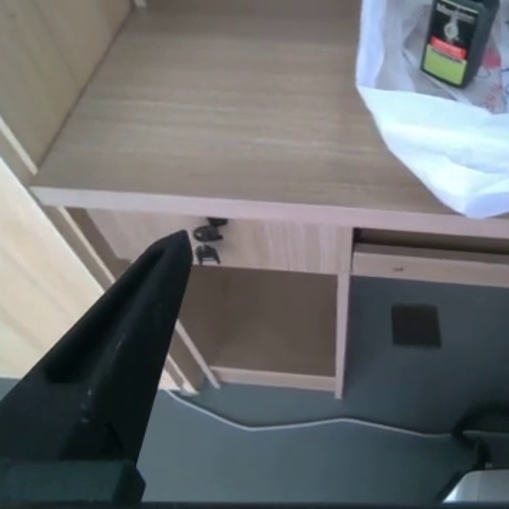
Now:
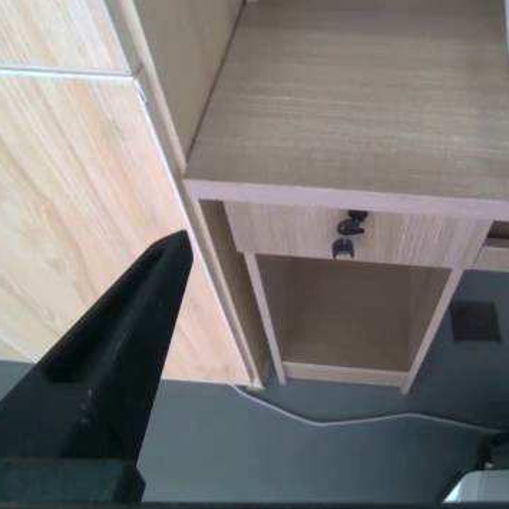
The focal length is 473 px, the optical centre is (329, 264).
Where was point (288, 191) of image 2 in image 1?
[135, 198]
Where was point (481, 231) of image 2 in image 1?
[344, 237]
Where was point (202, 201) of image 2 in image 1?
[68, 208]
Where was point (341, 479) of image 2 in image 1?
[269, 485]
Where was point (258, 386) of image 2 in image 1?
[191, 391]
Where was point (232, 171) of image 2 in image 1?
[81, 178]
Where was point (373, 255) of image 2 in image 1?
[247, 261]
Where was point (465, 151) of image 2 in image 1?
[321, 156]
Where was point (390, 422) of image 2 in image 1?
[322, 427]
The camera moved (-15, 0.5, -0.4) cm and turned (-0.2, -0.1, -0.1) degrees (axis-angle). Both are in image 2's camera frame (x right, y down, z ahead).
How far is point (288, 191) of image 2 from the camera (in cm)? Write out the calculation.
Match in image 1: (135, 198)
Lens distortion: small
Without the rotation = (135, 198) rotated by (0.2, 0.1, 0.1) degrees = (136, 196)
Shift in x = 136 − 288 = -152 px
Pixels from centre = 136 − 329 = -193 px
Depth = (focal length × move right − pixels from centre × move ahead) ÷ shift = (473 × (-15) − (-193) × (-0.4)) ÷ (-152) = (-7095 − 77.2) ÷ (-152) = -7172.2 ÷ (-152) = 47.2 cm
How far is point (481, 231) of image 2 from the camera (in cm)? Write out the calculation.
Match in image 1: (344, 237)
Lens distortion: small
Without the rotation = (344, 237) rotated by (0.2, 0.1, 0.1) degrees = (345, 235)
Shift in x = 345 − 481 = -136 px
Pixels from centre = 345 − 329 = 16 px
Depth = (focal length × move right − pixels from centre × move ahead) ÷ shift = (473 × (-15) − 16 × (-0.4)) ÷ (-136) = (-7095 − (-6.4)) ÷ (-136) = -7088.6 ÷ (-136) = 52.1 cm
